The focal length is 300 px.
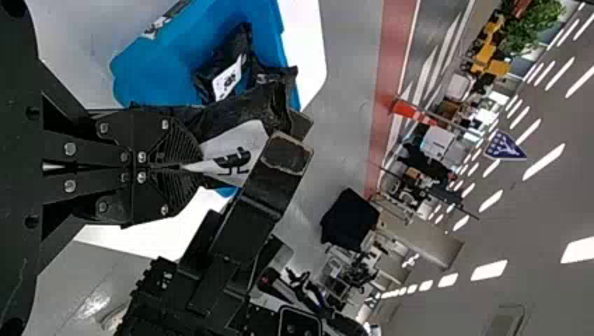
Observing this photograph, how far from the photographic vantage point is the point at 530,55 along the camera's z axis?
338.34 inches

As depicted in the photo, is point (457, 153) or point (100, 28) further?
point (457, 153)

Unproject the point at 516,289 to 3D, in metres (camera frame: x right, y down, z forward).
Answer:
(2.679, 1.501, 3.674)

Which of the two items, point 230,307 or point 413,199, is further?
point 413,199

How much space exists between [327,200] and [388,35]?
2.448 metres

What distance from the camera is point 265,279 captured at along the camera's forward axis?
2.785 m

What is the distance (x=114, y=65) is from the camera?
337 mm

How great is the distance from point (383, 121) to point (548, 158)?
106.64 inches

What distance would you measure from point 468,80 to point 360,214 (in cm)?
561.4

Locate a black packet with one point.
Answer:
(245,108)

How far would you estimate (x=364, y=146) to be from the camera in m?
4.833

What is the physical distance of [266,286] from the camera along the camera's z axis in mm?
2818

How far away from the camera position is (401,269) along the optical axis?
7991 millimetres

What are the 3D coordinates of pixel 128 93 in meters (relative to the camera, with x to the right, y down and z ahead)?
(-0.173, -0.075, 0.307)

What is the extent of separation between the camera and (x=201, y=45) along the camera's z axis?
0.433m

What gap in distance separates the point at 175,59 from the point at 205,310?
1.088 feet

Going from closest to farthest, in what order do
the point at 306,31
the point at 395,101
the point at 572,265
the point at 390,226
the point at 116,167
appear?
the point at 116,167, the point at 306,31, the point at 572,265, the point at 395,101, the point at 390,226

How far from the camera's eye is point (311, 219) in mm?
4486
